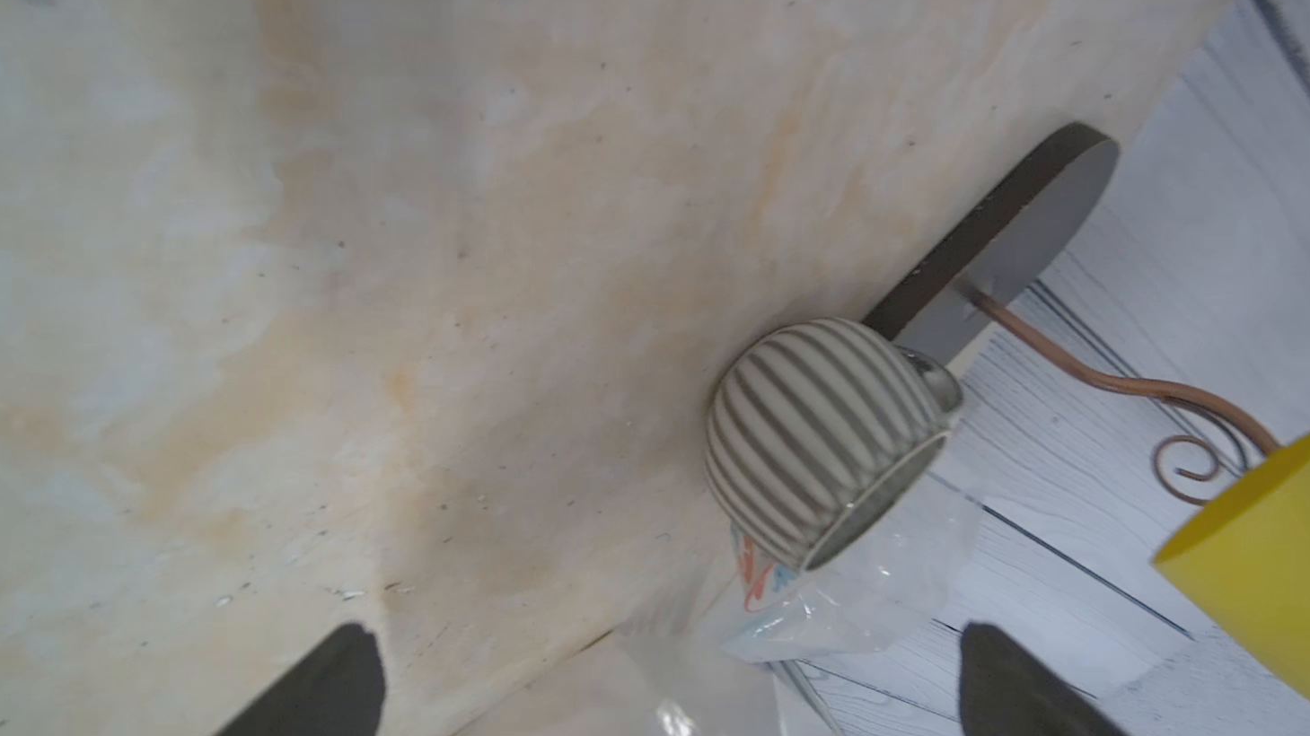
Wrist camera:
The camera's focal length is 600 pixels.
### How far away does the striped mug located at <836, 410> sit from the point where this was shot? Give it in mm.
232 mm

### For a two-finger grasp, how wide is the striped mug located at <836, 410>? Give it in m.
0.096 m

